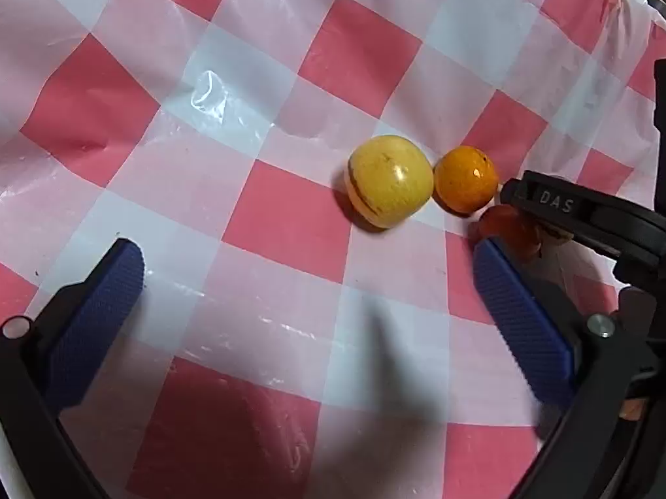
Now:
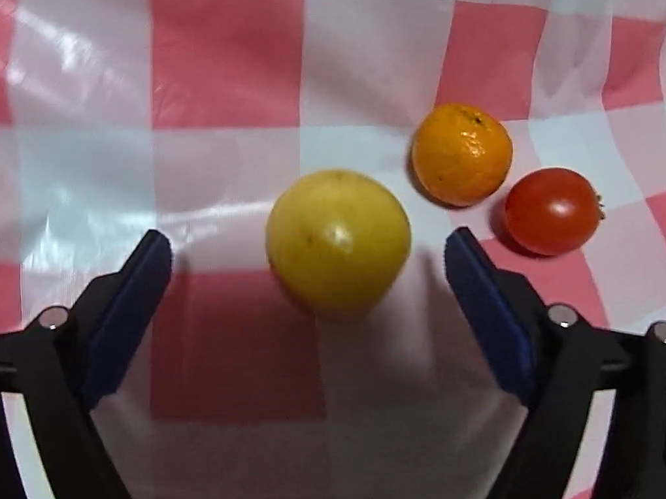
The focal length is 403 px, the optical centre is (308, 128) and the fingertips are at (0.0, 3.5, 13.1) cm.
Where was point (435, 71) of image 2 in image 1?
[467, 127]
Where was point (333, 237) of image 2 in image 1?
[395, 172]
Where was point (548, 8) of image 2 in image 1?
[549, 121]
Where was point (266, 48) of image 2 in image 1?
[383, 65]
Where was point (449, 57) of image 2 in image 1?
[479, 123]
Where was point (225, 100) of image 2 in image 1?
[345, 82]
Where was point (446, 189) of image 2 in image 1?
[450, 191]
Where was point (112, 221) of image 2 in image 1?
[244, 113]
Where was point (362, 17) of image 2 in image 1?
[443, 75]
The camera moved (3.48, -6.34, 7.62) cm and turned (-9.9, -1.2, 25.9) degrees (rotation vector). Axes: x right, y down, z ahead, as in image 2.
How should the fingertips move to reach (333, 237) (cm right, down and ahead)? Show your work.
In image 1: (395, 172)
Lens distortion: small
Without the rotation = (395, 172) rotated by (9.9, 1.2, -25.9) degrees = (399, 60)
Shift in y = 60 - 237 = -177 px
Pixels from centre = 60 - 128 = -68 px
Depth = (focal length · move down - pixels from centre · move ahead) / shift = (403 · (-6.34) - (-68) · 7.62) / (-177) = (-2555.02 - (-518.16)) / (-177) = -2036.86 / (-177) = 11.5 cm
Right of the camera = (x - centre x) · depth / focal length = (333 - 308) · 11.5 / 403 = 0.7 cm
Down from the camera = (y - centre y) · depth / focal length = (237 - 128) · 11.5 / 403 = 3.1 cm
Offset = (right, down, depth) - fingertips = (0.7, 3.1, 11.5) - (0.0, 3.5, 13.1) = (0.7, -0.4, -1.6) cm
Between the fingers? yes
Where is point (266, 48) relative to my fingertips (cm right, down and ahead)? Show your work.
In image 1: (383, 65)
Lens distortion: small
Without the rotation = (383, 65) rotated by (9.9, 1.2, -25.9) degrees = (342, -37)
Shift in y = -37 - 48 = -85 px
Pixels from centre = -37 - 128 = -165 px
Depth = (focal length · move down - pixels from centre · move ahead) / shift = (403 · (-6.34) - (-165) · 7.62) / (-85) = (-2555.02 - (-1257.3)) / (-85) = -1297.72 / (-85) = 15.3 cm
Right of the camera = (x - centre x) · depth / focal length = (266 - 308) · 15.3 / 403 = -1.6 cm
Down from the camera = (y - centre y) · depth / focal length = (48 - 128) · 15.3 / 403 = -3.0 cm
Offset = (right, down, depth) - fingertips = (-1.6, -3.0, 15.3) - (0.0, 3.5, 13.1) = (-1.6, -6.5, 2.2) cm
Between the fingers? no
